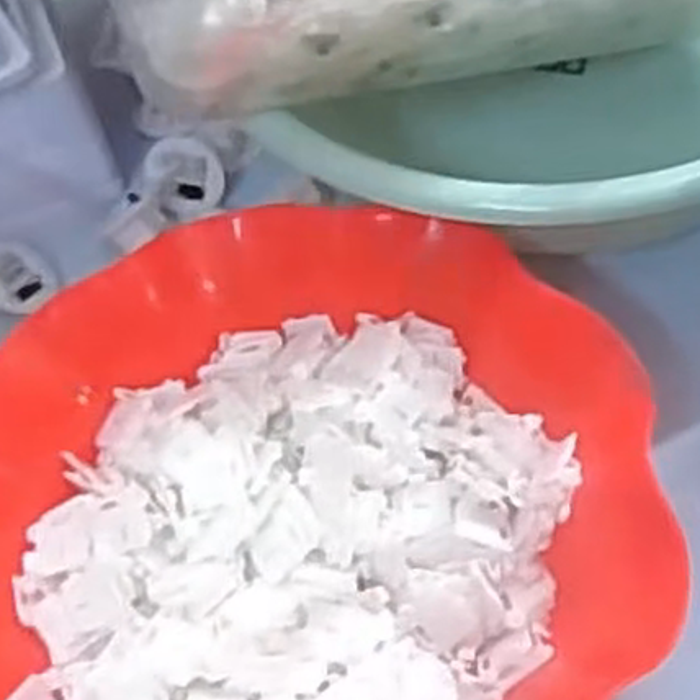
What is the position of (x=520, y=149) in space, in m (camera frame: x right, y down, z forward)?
(0.077, -0.090, 0.529)

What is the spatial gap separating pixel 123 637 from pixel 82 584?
2.1 cm

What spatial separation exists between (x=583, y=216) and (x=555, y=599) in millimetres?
124

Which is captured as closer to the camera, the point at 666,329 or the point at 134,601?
the point at 134,601

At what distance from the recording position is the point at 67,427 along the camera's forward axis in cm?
41.1

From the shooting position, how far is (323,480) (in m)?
0.402

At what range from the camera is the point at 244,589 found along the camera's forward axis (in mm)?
390

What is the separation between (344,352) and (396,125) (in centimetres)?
15.4

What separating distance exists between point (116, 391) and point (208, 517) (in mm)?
60

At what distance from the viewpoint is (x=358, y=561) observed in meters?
0.396

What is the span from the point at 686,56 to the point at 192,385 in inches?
9.88

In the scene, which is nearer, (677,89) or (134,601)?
(134,601)

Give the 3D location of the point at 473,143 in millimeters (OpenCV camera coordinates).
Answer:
(56, -93, 533)

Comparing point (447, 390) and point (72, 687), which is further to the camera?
point (447, 390)

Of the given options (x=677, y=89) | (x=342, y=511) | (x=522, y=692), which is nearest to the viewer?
(x=522, y=692)

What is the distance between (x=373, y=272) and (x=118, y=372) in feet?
0.307

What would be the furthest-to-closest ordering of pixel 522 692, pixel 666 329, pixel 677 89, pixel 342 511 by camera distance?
pixel 677 89 > pixel 666 329 > pixel 342 511 > pixel 522 692

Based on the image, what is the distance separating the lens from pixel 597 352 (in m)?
0.376

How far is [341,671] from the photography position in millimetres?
385

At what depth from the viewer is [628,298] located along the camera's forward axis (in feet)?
1.502

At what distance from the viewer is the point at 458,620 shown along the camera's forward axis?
15.22 inches

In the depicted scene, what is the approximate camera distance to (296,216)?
41.1cm

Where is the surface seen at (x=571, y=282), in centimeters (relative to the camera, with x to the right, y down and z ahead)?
(8.9, -2.7, 46.9)
